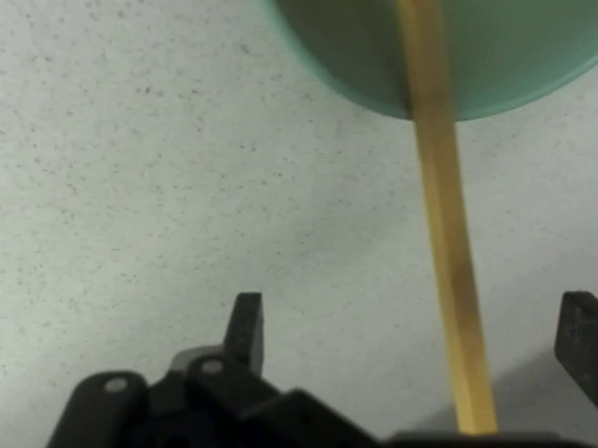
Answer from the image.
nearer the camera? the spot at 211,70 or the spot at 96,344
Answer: the spot at 211,70
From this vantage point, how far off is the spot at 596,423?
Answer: 457 mm
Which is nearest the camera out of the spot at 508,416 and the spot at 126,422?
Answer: the spot at 126,422
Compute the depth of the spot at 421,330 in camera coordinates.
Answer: 444 mm
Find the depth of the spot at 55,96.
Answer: 266 mm
